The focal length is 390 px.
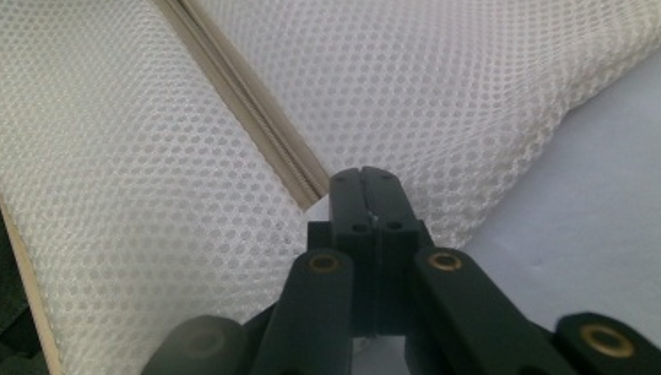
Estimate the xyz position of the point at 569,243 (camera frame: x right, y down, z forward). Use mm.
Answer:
(69, 16, 112)

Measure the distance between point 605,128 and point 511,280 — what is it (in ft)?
0.213

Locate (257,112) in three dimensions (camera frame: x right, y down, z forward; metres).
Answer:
(-0.024, -0.025, 0.126)

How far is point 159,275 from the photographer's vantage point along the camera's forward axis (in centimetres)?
9.5

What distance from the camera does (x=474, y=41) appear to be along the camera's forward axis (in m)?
0.152

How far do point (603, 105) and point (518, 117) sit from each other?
0.054 m

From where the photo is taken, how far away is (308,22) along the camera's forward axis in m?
0.153

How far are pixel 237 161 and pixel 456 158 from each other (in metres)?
0.059

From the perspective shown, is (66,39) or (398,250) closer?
(398,250)

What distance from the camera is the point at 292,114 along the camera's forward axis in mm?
123

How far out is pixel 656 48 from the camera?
14.1cm

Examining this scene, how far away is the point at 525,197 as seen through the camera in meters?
0.102

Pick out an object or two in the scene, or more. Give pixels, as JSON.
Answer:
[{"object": "white mesh bag", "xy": [448, 64]}]

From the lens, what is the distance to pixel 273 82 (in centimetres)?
13.4

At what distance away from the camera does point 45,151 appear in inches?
4.63

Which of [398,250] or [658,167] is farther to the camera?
[658,167]

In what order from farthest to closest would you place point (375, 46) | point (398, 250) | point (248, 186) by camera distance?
point (375, 46) → point (248, 186) → point (398, 250)

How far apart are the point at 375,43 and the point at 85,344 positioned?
5.04 inches
